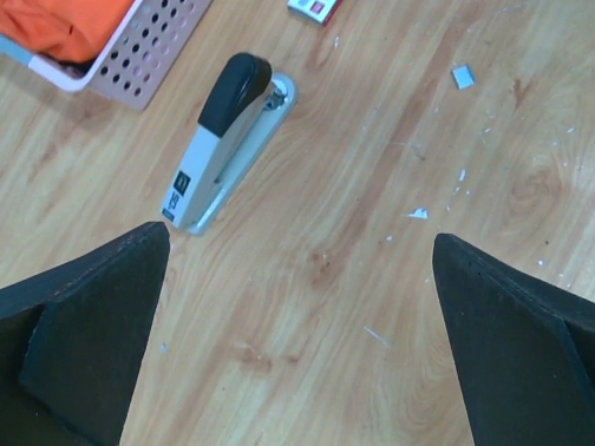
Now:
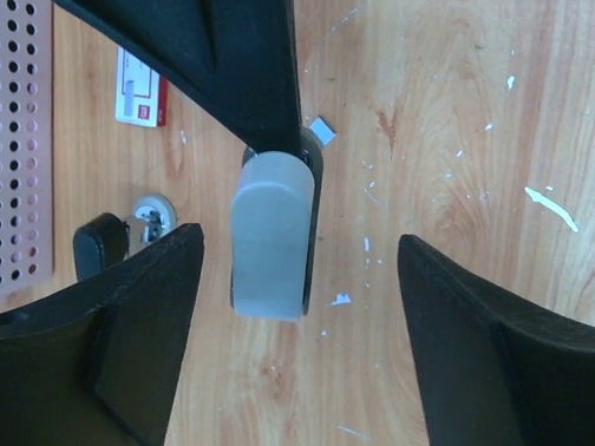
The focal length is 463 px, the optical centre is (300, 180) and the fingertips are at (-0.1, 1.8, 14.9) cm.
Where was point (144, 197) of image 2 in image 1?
[279, 73]
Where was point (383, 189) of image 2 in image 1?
[495, 136]
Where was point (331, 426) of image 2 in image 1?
[356, 324]
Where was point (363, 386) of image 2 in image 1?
[404, 295]
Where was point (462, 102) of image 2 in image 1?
[586, 94]
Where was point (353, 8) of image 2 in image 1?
[527, 1]
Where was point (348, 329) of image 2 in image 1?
[414, 241]
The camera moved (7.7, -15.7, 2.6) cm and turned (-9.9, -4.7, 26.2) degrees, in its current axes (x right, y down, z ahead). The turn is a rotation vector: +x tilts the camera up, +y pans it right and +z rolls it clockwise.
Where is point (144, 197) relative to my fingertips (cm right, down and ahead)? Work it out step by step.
Same point in image 1: (279, 73)
Lens distortion: small
With the camera's turn undone = (279, 73) rotated by (9.9, 4.7, -26.2) degrees = (250, 1)
Disparity in y = 1 - 197 = -196 px
Pixels from centre = 1 - 180 = -179 px
Depth = (focal length * move down - pixels from centre * move ahead) / disparity = (463 * (-15.7) - (-179) * 2.6) / (-196) = (-7269.1 - (-465.4)) / (-196) = -6803.7 / (-196) = 34.7 cm
Right of the camera = (x - centre x) * depth / focal length = (144 - 300) * 34.7 / 463 = -11.7 cm
Down from the camera = (y - centre y) * depth / focal length = (197 - 180) * 34.7 / 463 = 1.3 cm
From the fingertips = (right, down, depth) - fingertips = (-11.7, 1.3, 34.7) - (-0.1, 1.8, 14.9) = (-11.6, -0.5, 19.8) cm
Is that point where the fingertips would close? no
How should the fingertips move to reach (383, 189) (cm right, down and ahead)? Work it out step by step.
Same point in image 1: (495, 136)
Lens distortion: small
With the camera's turn undone = (495, 136) rotated by (9.9, 4.7, -26.2) degrees = (489, -47)
Disparity in y = -47 - 189 = -236 px
Pixels from centre = -47 - 180 = -227 px
Depth = (focal length * move down - pixels from centre * move ahead) / disparity = (463 * (-15.7) - (-227) * 2.6) / (-236) = (-7269.1 - (-590.2)) / (-236) = -6678.9 / (-236) = 28.3 cm
Right of the camera = (x - centre x) * depth / focal length = (383 - 300) * 28.3 / 463 = 5.1 cm
Down from the camera = (y - centre y) * depth / focal length = (189 - 180) * 28.3 / 463 = 0.6 cm
From the fingertips = (right, down, depth) - fingertips = (5.1, 0.6, 28.3) - (-0.1, 1.8, 14.9) = (5.2, -1.2, 13.4) cm
Is that point where the fingertips would close? no
